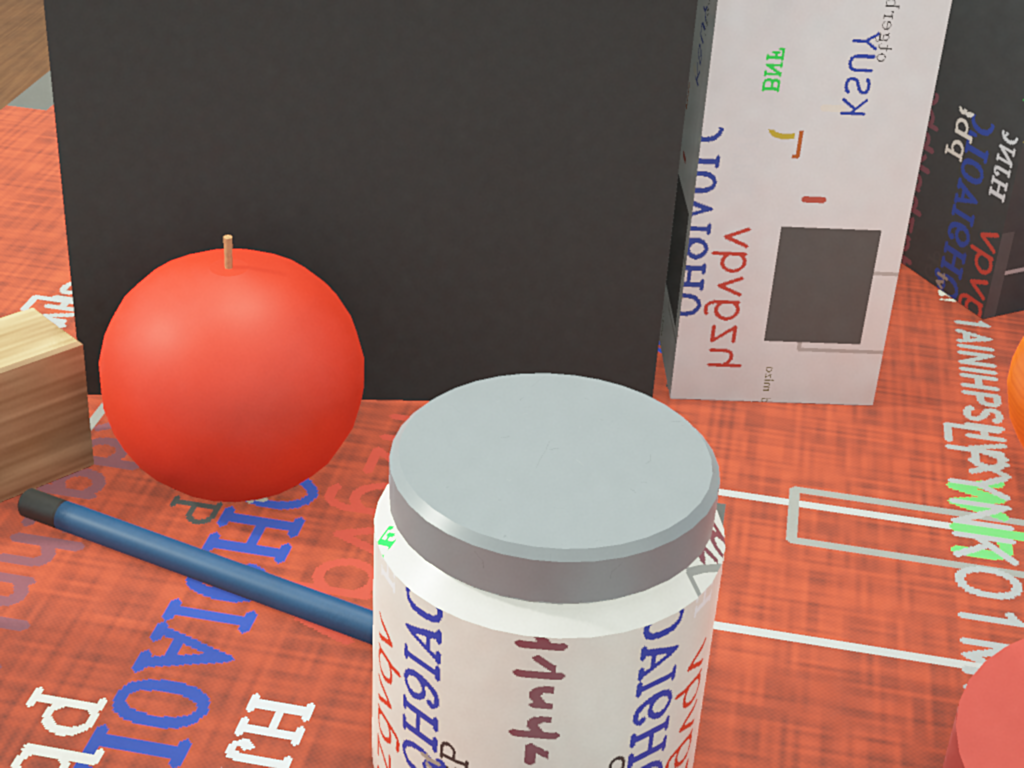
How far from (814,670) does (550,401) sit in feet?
0.42

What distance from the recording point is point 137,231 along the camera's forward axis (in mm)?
540

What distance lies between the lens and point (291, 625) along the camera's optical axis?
0.47m

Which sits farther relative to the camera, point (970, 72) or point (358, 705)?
point (970, 72)

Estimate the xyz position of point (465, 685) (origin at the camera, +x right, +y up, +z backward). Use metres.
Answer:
(-0.010, -0.067, -0.366)

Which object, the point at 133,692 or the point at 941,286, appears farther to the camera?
the point at 941,286

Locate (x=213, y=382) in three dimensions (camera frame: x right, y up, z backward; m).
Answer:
(-0.086, 0.000, -0.475)

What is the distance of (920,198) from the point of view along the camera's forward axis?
673 mm

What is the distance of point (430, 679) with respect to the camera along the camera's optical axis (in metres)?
0.37

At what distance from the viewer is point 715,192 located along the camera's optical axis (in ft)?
1.79

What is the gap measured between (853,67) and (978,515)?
15.1cm

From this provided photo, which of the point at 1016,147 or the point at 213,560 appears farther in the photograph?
the point at 1016,147

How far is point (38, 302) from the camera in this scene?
0.62 metres

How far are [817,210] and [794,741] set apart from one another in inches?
7.52

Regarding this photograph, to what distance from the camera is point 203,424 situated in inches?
18.81

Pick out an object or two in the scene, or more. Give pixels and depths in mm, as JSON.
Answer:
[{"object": "pen", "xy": [199, 564], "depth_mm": 481}]

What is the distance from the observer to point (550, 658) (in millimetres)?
357

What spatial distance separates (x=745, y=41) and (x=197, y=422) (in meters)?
0.21
